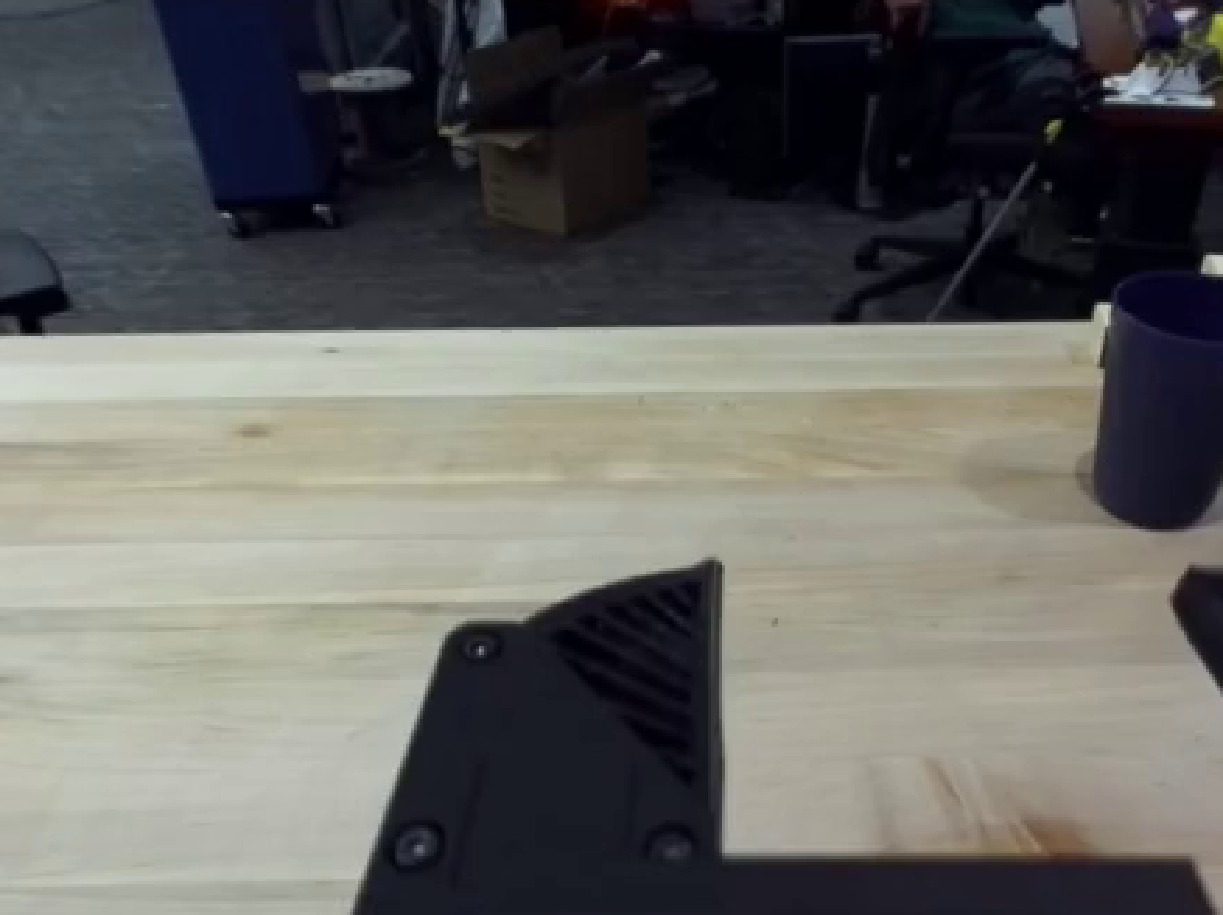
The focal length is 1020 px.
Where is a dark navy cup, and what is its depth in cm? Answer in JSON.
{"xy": [1179, 443], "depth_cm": 44.3}
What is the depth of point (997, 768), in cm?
35.7
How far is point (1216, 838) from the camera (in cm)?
33.4
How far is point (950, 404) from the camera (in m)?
0.537
